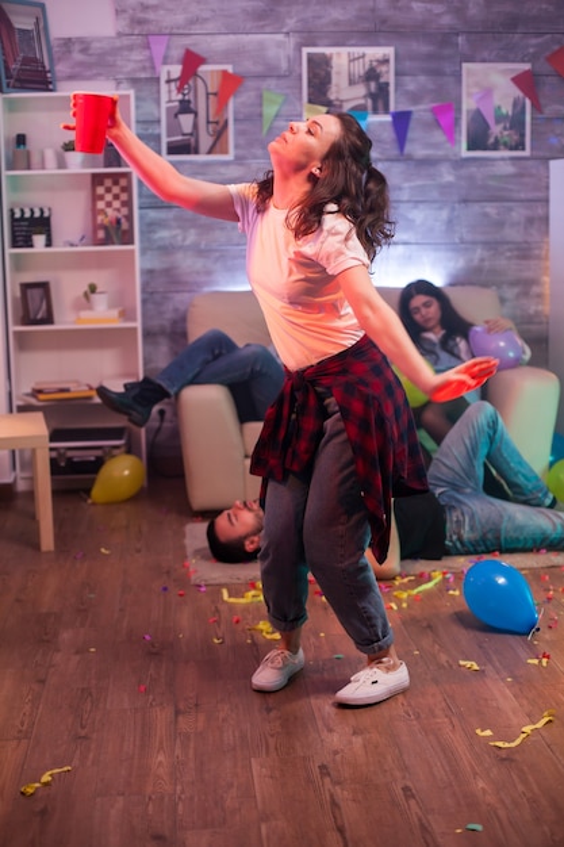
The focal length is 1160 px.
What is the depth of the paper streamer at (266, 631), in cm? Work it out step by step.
Edges: (254, 624), (279, 639)
Actual span ≈ 8.0 cm
Span in pixels = √((279 - 254)² + (639 - 624)²) = 29 px
Distance from the camera = focal length × actual span / span in pixels = 1160 × 8.0 / 29 = 320.0 cm
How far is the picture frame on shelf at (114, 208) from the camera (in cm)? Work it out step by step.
Edges: (111, 172), (113, 245)
Actual span ≈ 32.1 cm
Span in pixels = √((113 - 111)² + (245 - 172)²) = 73 px
Distance from the camera = focal length × actual span / span in pixels = 1160 × 32.1 / 73 = 510.1 cm
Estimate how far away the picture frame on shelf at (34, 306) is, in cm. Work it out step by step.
Edges: (36, 281), (36, 325)
Actual span ≈ 19.5 cm
Span in pixels = 325 - 281 = 44 px
Distance from the camera = focal length × actual span / span in pixels = 1160 × 19.5 / 44 = 514.1 cm
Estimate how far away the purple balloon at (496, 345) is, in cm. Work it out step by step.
Edges: (470, 348), (524, 348)
Actual span ≈ 21.9 cm
Span in pixels = 524 - 470 = 54 px
Distance from the camera = focal length × actual span / span in pixels = 1160 × 21.9 / 54 = 470.4 cm
